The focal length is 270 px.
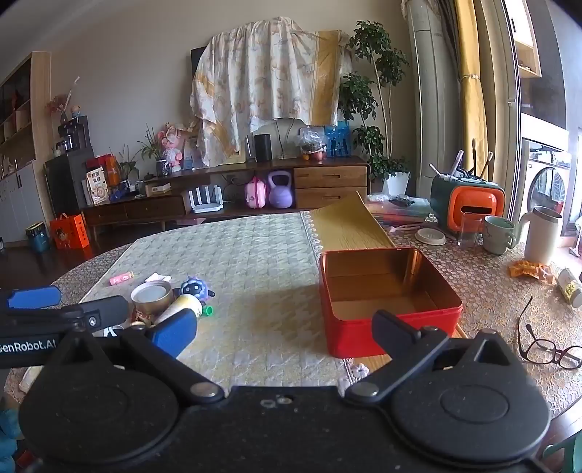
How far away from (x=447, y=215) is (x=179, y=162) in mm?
2073

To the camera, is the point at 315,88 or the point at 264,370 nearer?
the point at 264,370

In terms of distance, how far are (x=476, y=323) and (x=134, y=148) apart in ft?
8.623

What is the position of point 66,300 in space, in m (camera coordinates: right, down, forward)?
(-0.513, 0.122, 0.470)

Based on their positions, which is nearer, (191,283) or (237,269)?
(191,283)

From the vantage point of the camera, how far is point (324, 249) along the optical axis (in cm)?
60.5

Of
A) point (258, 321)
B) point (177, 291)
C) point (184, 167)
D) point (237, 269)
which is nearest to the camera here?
point (258, 321)

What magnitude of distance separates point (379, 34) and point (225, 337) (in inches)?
74.76

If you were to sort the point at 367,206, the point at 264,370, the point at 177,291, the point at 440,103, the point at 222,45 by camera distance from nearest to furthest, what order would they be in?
the point at 264,370 → the point at 177,291 → the point at 367,206 → the point at 440,103 → the point at 222,45

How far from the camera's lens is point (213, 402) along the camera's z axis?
0.052 metres

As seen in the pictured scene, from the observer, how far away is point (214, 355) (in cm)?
34.0

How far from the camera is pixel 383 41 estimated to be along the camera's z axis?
131.1 cm

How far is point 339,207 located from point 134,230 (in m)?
2.078

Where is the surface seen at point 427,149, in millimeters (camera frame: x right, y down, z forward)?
(972, -683, 1599)

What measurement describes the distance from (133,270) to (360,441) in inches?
25.82

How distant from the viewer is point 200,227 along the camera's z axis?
2.575 feet

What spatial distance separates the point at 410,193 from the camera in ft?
6.161

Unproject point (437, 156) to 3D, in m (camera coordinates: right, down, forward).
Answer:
(1.017, -0.621, 1.555)

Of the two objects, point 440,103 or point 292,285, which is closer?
point 292,285

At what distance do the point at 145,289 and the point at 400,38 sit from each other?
2.134m

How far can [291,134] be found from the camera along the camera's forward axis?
1994 millimetres

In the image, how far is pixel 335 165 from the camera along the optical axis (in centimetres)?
174.9

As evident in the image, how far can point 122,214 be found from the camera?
201.1cm
